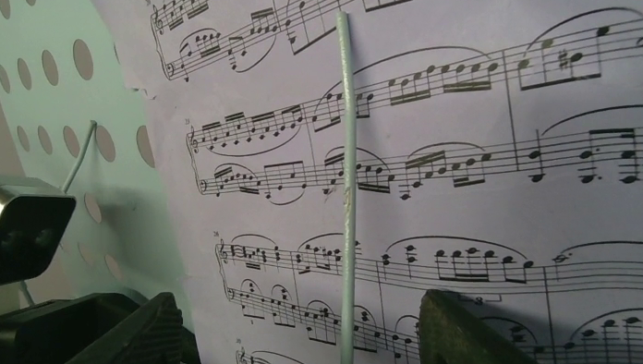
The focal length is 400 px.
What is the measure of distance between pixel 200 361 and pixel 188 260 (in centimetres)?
5.7

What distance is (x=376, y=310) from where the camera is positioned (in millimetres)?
116

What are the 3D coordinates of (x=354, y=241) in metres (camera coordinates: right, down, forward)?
(0.009, 0.017, 0.112)

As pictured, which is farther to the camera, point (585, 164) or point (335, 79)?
point (335, 79)

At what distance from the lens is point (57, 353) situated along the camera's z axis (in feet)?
0.60

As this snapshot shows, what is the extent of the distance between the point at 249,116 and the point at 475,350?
0.09 m

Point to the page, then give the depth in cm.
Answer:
(503, 134), 8.6 cm

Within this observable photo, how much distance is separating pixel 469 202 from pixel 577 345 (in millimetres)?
38

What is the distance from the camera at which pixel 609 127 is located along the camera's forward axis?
0.08 meters

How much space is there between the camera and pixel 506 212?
0.296 feet

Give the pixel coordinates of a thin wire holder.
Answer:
(347, 180)

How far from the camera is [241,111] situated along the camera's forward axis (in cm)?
13.1

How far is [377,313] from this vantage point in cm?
11.6

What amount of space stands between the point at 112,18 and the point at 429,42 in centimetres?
13.8

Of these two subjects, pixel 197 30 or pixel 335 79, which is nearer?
pixel 335 79

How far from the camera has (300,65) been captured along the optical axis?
0.11m

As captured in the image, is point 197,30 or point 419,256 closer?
point 419,256

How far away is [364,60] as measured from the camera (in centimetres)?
10.0

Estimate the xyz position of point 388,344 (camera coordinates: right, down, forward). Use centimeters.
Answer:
(1.9, 4.6, 11.6)
